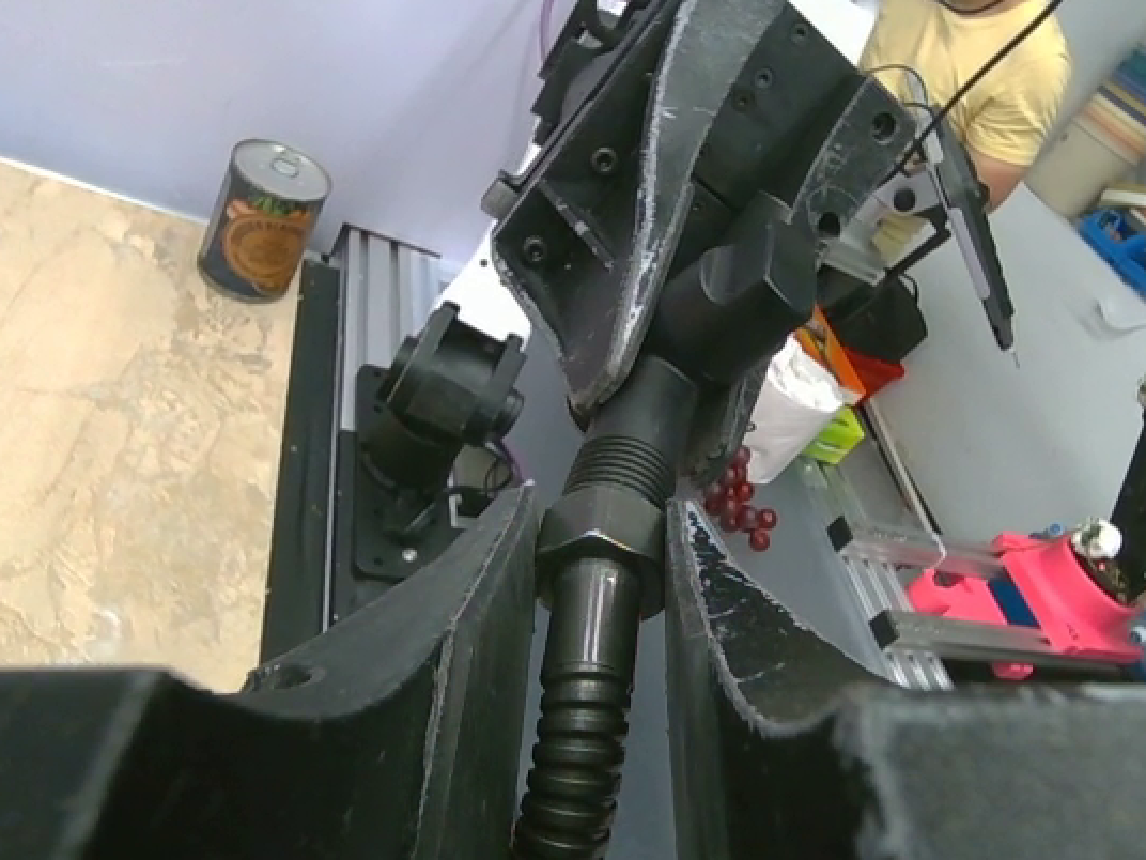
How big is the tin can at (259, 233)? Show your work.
Actual span ≈ 12.6 cm
Opposite edges: (238, 298), (288, 148)
Apparent span = √((288 − 238)² + (298 − 148)²) = 158 px
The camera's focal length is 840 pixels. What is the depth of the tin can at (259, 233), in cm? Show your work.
Distance = focal length × actual span ÷ apparent span = 840 × 12.6 ÷ 158 = 67.0 cm
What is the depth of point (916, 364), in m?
2.898
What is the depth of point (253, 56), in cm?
67.5
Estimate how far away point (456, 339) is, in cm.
53.8
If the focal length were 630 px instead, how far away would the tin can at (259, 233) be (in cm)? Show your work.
Distance = focal length × actual span ÷ apparent span = 630 × 12.6 ÷ 158 = 50.2 cm
